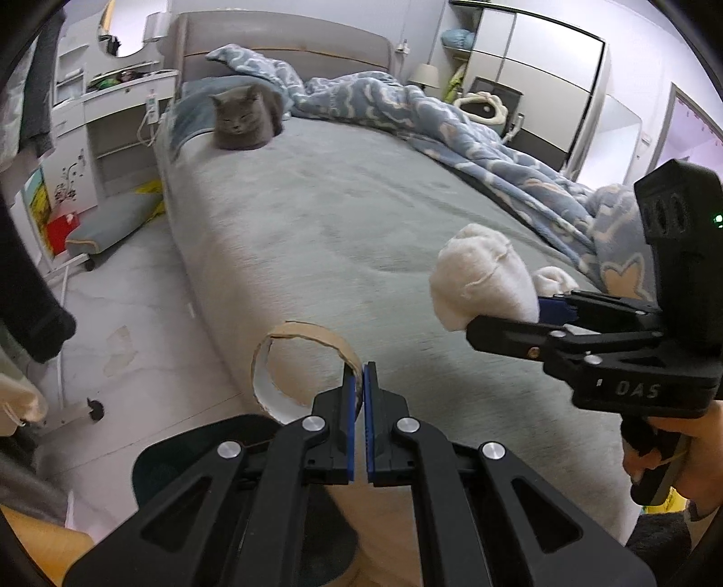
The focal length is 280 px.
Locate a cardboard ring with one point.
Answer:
[298, 361]

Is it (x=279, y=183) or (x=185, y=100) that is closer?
(x=279, y=183)

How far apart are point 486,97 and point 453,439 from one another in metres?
2.18

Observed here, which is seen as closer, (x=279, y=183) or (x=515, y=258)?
(x=515, y=258)

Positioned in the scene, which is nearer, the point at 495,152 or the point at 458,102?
the point at 495,152

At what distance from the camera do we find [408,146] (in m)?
0.72

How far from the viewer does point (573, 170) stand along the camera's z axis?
1.50 m

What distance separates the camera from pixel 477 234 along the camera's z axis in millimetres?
139

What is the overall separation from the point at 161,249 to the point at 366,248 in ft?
3.08

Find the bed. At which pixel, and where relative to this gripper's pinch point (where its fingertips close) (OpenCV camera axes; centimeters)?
(326, 217), offset (-3.9, -13.2, 19.0)

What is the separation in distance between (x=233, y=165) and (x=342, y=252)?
0.32 metres

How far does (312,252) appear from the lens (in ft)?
0.90

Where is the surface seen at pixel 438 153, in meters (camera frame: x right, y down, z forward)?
(0.210, -0.386, 0.644)

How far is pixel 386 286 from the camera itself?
25.1 centimetres

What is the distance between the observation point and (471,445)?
154 millimetres

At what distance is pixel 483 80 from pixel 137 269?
259.2 centimetres

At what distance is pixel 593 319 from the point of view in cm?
13.0

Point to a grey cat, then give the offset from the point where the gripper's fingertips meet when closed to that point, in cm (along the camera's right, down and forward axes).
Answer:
(244, 118), offset (-22.5, -39.0, 29.7)

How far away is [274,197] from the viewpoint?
344 millimetres

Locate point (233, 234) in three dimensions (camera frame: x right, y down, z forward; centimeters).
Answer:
(-15.3, -7.9, 30.8)
